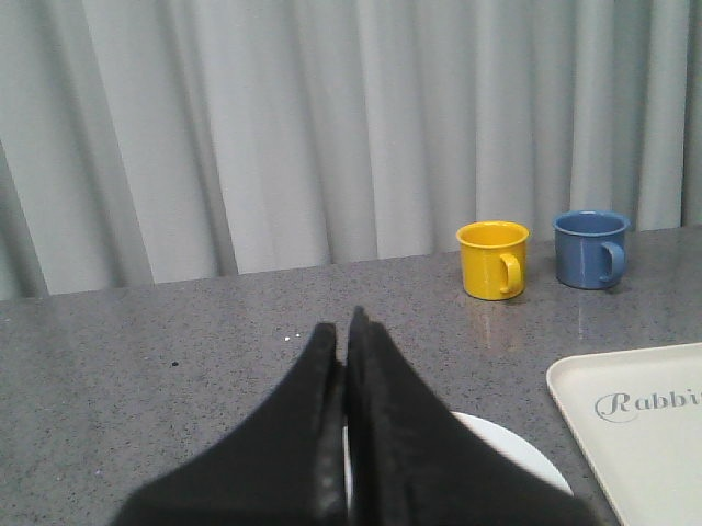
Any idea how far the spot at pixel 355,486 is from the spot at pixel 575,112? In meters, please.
About 0.670 meters apart.

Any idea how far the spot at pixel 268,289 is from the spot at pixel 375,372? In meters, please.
About 0.612 meters apart.

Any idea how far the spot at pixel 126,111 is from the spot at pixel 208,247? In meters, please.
About 0.202 meters apart.

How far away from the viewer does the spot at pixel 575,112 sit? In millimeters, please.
Estimated at 670 millimeters.

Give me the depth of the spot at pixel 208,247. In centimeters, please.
The depth is 74.5 centimeters.

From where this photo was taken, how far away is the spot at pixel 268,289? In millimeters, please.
Around 694 millimeters.

